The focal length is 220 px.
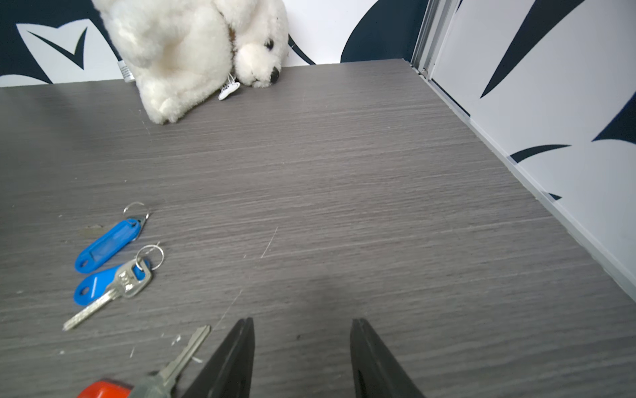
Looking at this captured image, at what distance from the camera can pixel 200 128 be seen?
0.905 ft

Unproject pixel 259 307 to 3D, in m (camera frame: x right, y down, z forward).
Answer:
(-0.040, 0.068, 0.148)

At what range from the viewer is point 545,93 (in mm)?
266

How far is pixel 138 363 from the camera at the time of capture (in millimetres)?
127

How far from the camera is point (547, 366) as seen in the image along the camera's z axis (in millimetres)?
136

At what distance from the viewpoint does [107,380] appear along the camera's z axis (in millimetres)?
122

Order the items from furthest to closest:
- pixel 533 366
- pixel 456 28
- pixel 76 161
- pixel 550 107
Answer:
pixel 456 28
pixel 550 107
pixel 76 161
pixel 533 366

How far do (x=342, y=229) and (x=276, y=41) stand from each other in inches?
11.21

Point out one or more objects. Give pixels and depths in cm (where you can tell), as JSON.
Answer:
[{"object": "red tag", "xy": [105, 390]}, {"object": "blue-tagged keys", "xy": [108, 244], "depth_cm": 17.1}]

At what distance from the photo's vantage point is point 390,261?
172mm

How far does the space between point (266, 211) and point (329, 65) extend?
12.99 inches

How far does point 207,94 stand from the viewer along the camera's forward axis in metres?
0.30

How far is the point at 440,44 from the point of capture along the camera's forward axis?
402 mm

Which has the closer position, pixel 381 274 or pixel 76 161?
pixel 381 274

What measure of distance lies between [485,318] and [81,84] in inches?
23.97

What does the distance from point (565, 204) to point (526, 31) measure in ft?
0.63

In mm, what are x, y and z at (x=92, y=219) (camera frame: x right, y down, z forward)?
(-201, 17, 190)

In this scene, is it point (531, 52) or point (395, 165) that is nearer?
point (395, 165)
